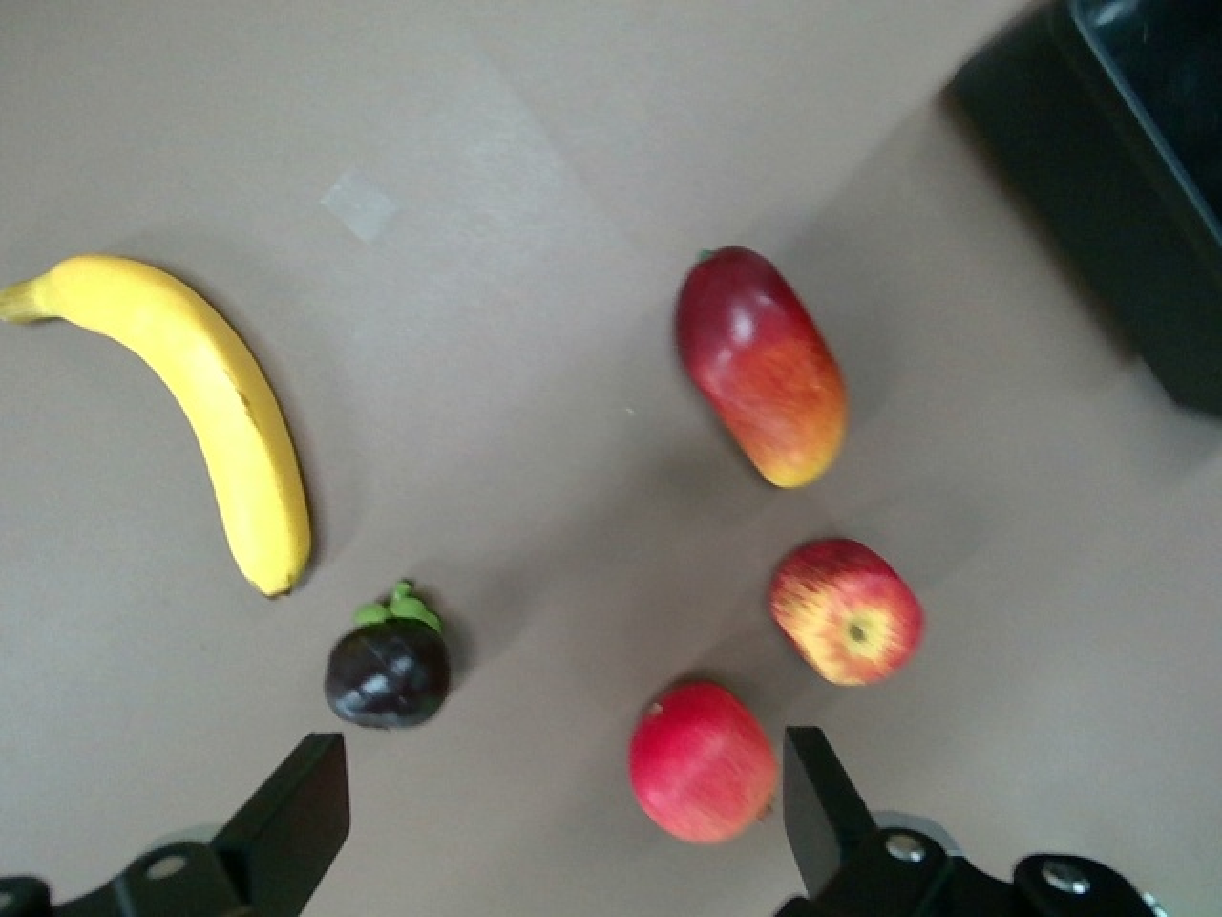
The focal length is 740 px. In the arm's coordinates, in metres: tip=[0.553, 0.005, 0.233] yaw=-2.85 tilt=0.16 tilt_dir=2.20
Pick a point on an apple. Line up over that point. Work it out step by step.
Apple: pixel (846, 610)
Where the gripper would land: (573, 481)
Error right in the image ≈ 0.129 m
Error up in the image ≈ -0.053 m
Image right, in the arm's axes = (cos(yaw), sin(yaw)) = (cos(-2.85), sin(-2.85)) = (-0.958, -0.287)
Image up, in the arm's axes = (-sin(yaw), cos(yaw)) = (0.287, -0.958)
Move = error right × image right + error up × image up = 0.129 × (-0.958, -0.287) + (-0.053) × (0.287, -0.958) = (-0.139, 0.014) m
New position = tip + move = (0.553, 0.005) + (-0.139, 0.014) = (0.414, 0.019) m
Length of the move = √((-0.139)² + 0.014²) = 0.140 m
Already lined up (within 0.02 m)? 0.140 ≥ 0.02, so no
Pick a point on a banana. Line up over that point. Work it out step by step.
Banana: pixel (117, 297)
Where the gripper would land: (573, 481)
Error right in the image ≈ -0.200 m
Error up in the image ≈ 0.101 m
Image right, in the arm's axes = (cos(yaw), sin(yaw)) = (cos(-2.85), sin(-2.85)) = (-0.958, -0.287)
Image up, in the arm's axes = (-sin(yaw), cos(yaw)) = (0.287, -0.958)
Move = error right × image right + error up × image up = -0.200 × (-0.958, -0.287) + 0.101 × (0.287, -0.958) = (0.221, -0.039) m
New position = tip + move = (0.553, 0.005) + (0.221, -0.039) = (0.774, -0.034) m
Length of the move = √(0.221² + (-0.039)²) = 0.224 m
Already lined up (within 0.02 m)? 0.224 ≥ 0.02, so no
